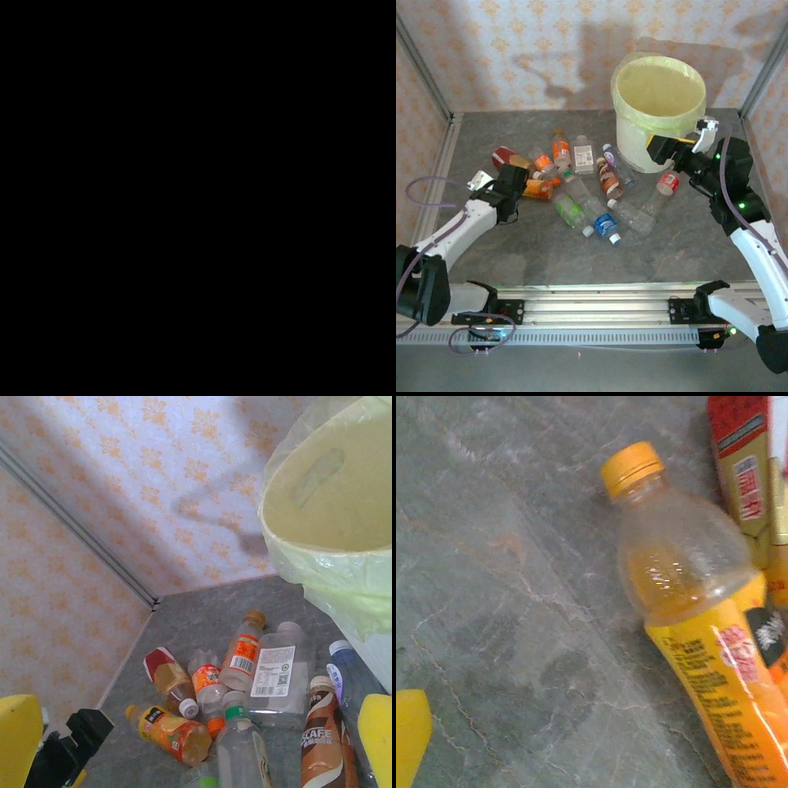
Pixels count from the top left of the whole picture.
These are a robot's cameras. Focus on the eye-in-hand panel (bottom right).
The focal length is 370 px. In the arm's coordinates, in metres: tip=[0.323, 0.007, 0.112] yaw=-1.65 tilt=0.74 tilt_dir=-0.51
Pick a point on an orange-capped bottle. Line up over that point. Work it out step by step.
Orange-capped bottle: pixel (705, 608)
Where the gripper would land: (541, 671)
Offset right in the picture ≈ 0.058 m
Offset up in the picture ≈ 0.028 m
Picture right, in the arm's axes = (cos(yaw), sin(yaw)) = (cos(-1.65), sin(-1.65)) = (-0.079, -0.997)
Picture up, in the arm's axes = (-sin(yaw), cos(yaw)) = (0.997, -0.079)
Move = offset right × picture right + offset up × picture up = 0.058 × (-0.079, -0.997) + 0.028 × (0.997, -0.079) = (0.023, -0.060) m
New position = tip + move = (0.323, 0.007) + (0.023, -0.060) = (0.346, -0.053) m
Length of the move = √(0.023² + (-0.060)²) = 0.064 m
Lined up to begin with (within 0.02 m)? 0.064 ≥ 0.02, so no
